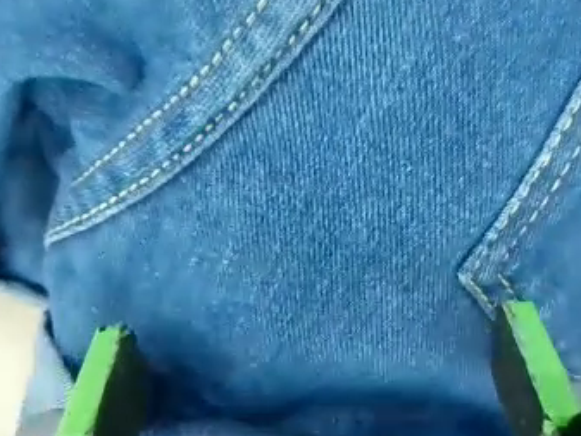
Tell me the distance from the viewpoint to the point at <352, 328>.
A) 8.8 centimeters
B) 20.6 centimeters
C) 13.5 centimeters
C) 13.5 centimeters
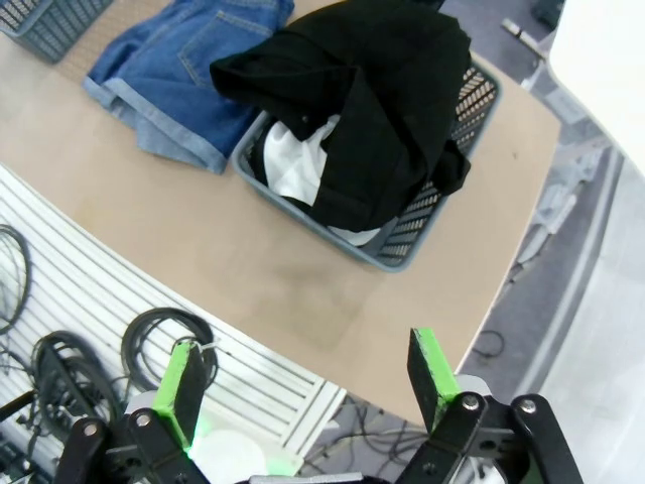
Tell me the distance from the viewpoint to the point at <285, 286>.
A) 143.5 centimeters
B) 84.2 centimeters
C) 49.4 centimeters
C) 49.4 centimeters
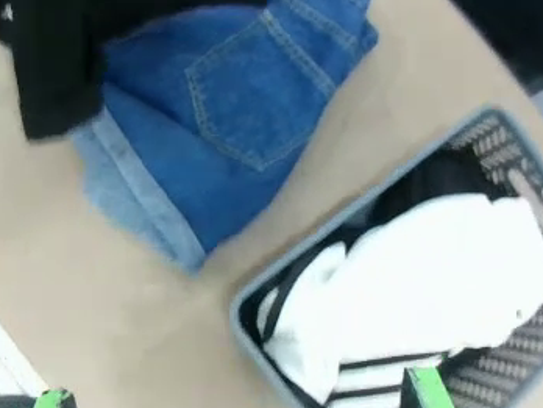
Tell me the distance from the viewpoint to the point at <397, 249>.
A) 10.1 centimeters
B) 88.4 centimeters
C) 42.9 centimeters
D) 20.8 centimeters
C) 42.9 centimeters
